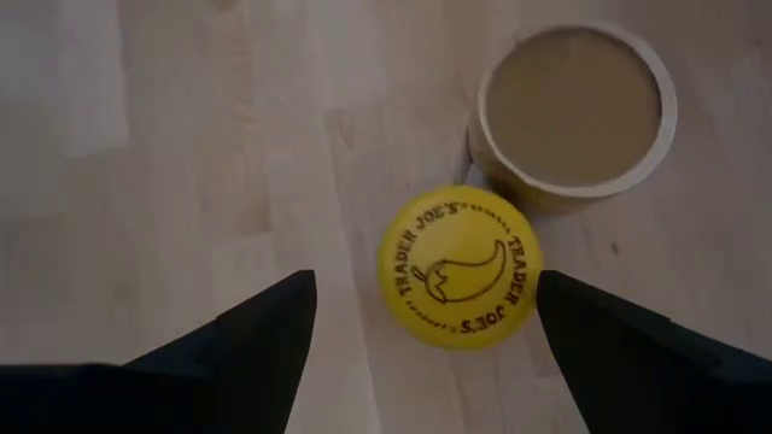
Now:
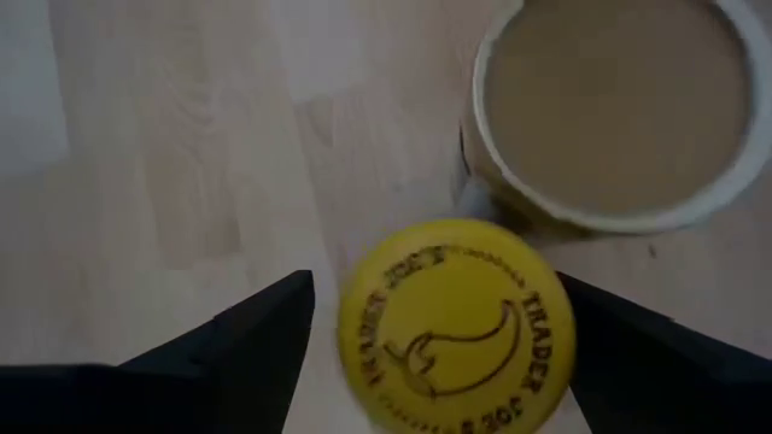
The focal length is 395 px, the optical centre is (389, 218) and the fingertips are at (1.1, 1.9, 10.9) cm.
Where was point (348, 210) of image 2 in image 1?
[366, 200]
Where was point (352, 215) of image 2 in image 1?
[370, 204]
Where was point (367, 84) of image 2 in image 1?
[385, 99]
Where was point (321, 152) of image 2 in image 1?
[345, 153]
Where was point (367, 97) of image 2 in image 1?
[385, 109]
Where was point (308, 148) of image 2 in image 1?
[334, 149]
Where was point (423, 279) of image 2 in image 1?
[442, 223]
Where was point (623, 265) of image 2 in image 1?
[591, 256]
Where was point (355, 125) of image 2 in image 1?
[374, 132]
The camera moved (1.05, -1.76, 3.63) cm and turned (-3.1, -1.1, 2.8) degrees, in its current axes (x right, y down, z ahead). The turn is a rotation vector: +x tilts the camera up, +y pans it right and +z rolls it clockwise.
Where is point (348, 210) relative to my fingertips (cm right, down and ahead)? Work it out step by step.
Match in image 1: (366, 200)
Lens distortion: small
With the camera's turn undone = (366, 200) rotated by (3.1, 1.1, -2.8) degrees = (372, 180)
Shift in y = 180 − 210 = -30 px
Pixels from centre = 180 − 218 = -38 px
Depth = (focal length × move down − pixels from centre × move ahead) ÷ shift = (395 × (-1.76) − (-38) × 3.63) ÷ (-30) = (-695.2 − (-137.94)) ÷ (-30) = -557.26 ÷ (-30) = 18.6 cm
Right of the camera = (x − centre x) × depth ÷ focal length = (348 − 389) × 18.6 ÷ 395 = -1.9 cm
Down from the camera = (y − centre y) × depth ÷ focal length = (210 − 218) × 18.6 ÷ 395 = -0.4 cm
From the fingertips = (right, down, depth) − fingertips = (-1.9, -0.4, 18.6) − (1.1, 1.9, 10.9) = (-3.0, -2.3, 7.7) cm
Between the fingers? no
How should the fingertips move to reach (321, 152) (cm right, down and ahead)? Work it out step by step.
Match in image 1: (345, 153)
Lens distortion: small
With the camera's turn undone = (345, 153) rotated by (3.1, 1.1, -2.8) degrees = (349, 133)
Shift in x = 349 − 321 = 28 px
Pixels from centre = 349 − 389 = -40 px
Depth = (focal length × move right − pixels from centre × move ahead) ÷ shift = (395 × 1.05 − (-40) × 3.63) ÷ 28 = (414.75 − (-145.2)) ÷ 28 = 559.95 ÷ 28 = 20.0 cm
Right of the camera = (x − centre x) × depth ÷ focal length = (321 − 389) × 20.0 ÷ 395 = -3.4 cm
Down from the camera = (y − centre y) × depth ÷ focal length = (152 − 218) × 20.0 ÷ 395 = -3.3 cm
From the fingertips = (right, down, depth) − fingertips = (-3.4, -3.3, 20.0) − (1.1, 1.9, 10.9) = (-4.5, -5.2, 9.1) cm
Between the fingers? no
